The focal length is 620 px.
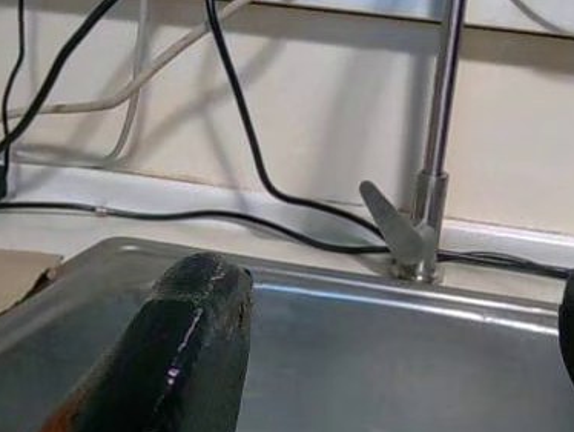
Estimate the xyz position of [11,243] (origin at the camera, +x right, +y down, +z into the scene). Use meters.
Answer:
(-0.218, 0.023, 0.516)

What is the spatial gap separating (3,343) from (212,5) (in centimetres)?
25.3

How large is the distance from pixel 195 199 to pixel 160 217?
0.035 m

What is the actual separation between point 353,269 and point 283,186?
10.8 centimetres

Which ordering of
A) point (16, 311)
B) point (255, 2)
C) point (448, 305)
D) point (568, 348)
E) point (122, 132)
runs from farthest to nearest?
point (122, 132) > point (255, 2) > point (448, 305) > point (16, 311) > point (568, 348)

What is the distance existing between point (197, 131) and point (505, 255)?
0.967ft

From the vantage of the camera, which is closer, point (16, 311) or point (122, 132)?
point (16, 311)

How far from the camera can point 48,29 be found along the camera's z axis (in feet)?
1.864

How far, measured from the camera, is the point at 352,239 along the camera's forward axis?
0.537 meters

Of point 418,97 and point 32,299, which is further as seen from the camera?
point 418,97

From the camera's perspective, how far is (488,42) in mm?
474

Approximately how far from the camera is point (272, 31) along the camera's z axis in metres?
0.521

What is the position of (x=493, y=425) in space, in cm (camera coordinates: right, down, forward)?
(15.9, 16.1, 44.9)

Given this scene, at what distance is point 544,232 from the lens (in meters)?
0.507

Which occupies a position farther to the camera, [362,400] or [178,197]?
[178,197]

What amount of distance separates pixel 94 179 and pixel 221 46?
22.1cm

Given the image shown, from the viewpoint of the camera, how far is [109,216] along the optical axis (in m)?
0.580

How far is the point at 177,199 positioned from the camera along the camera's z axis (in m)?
0.580

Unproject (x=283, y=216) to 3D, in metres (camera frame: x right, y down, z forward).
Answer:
(-0.002, 0.001, 0.557)

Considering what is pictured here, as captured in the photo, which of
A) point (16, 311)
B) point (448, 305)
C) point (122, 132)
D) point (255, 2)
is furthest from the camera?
point (122, 132)

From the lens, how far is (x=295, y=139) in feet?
1.786

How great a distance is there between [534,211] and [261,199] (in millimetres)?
243

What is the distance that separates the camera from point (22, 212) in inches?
22.84
